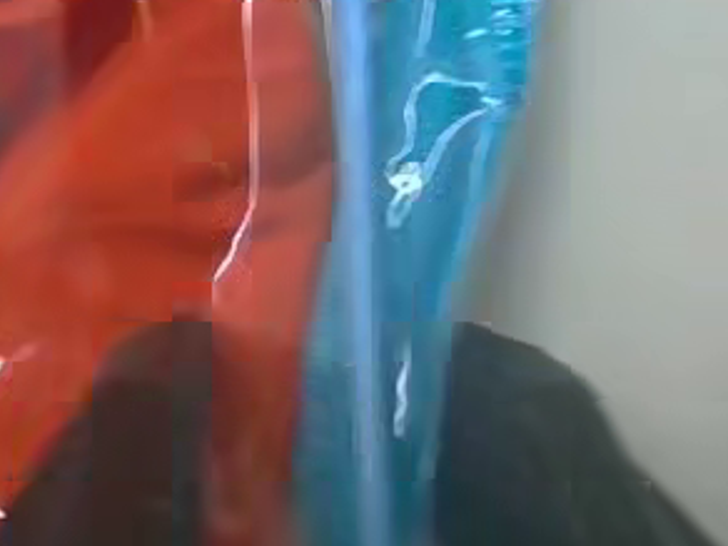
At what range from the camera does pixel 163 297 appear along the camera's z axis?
101 millimetres

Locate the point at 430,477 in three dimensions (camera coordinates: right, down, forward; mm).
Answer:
(6, 18, 89)

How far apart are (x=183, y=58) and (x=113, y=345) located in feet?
0.100

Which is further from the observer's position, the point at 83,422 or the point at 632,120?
the point at 632,120

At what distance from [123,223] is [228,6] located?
2.5 cm

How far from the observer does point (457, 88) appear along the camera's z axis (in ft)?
0.314

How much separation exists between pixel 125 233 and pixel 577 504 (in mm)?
55

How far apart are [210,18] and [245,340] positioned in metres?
0.034

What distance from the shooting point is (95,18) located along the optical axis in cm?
10.2

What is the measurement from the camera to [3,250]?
4.06 inches

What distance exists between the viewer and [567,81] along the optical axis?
0.108 metres

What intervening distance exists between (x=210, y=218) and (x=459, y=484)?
0.037 meters

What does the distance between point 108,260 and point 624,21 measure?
6.0 centimetres

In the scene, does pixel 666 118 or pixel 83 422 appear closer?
pixel 83 422

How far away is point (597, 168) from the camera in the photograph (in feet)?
0.353

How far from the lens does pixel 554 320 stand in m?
0.107

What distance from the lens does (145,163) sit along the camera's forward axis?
101 millimetres

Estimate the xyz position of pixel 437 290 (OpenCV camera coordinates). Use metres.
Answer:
(0.007, 0.002, 0.093)

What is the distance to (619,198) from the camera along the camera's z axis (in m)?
0.107

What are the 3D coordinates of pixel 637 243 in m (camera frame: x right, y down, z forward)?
(0.028, -0.003, 0.106)
